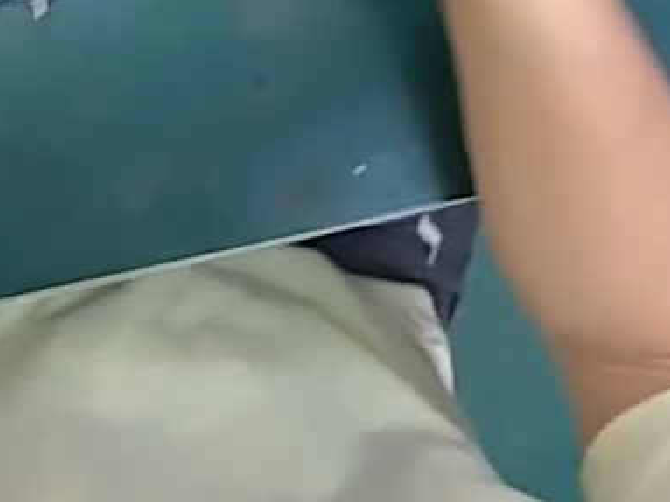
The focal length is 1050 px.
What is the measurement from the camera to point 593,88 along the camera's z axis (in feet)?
1.15

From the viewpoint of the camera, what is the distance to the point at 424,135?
0.44m

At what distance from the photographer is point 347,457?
40.2cm

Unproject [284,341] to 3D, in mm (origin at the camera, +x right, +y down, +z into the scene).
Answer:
(-24, 39, 470)

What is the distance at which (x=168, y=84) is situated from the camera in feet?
1.33

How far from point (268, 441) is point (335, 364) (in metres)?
0.07

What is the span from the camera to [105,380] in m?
0.42

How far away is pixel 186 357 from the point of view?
441mm

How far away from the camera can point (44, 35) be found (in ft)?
1.26

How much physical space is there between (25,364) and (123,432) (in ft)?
0.26

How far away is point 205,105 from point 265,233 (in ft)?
0.21

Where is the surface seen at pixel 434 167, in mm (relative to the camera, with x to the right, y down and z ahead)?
(39, -36, 445)

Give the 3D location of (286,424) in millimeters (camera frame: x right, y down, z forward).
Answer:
(-21, 65, 413)

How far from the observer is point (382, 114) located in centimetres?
43.6

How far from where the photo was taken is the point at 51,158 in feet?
1.32

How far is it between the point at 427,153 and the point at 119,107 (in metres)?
0.13
